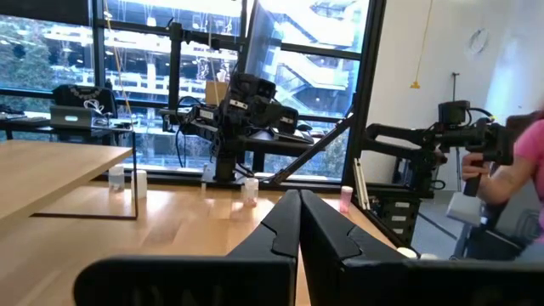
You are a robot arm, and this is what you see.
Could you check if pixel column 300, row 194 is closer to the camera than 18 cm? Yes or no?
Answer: Yes.
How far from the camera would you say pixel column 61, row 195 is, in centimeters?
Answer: Its depth is about 29.4 cm.
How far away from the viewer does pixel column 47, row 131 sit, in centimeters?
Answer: The depth is 175.4 cm.
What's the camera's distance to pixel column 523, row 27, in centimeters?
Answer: Somewhere near 214.1 cm.
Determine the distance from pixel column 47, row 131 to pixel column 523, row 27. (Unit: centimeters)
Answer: I get 354.2 cm.
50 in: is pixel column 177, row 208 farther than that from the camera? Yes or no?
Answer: No.
